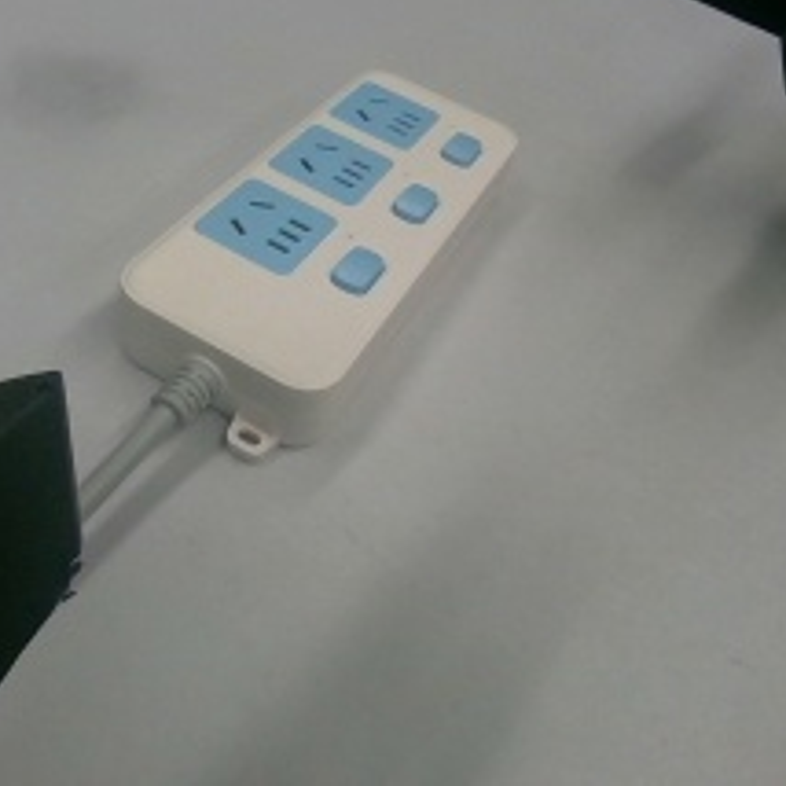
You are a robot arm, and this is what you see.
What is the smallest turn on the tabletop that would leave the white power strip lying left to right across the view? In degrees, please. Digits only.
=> 63
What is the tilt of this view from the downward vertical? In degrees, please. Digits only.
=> 40
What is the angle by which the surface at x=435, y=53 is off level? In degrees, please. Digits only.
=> 0
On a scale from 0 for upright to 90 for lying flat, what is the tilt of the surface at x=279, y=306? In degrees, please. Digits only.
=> 90
